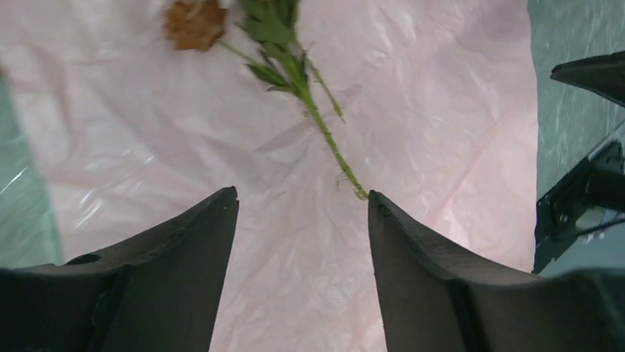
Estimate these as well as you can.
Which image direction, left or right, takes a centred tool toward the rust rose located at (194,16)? Left
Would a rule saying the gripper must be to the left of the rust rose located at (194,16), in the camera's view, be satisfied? No
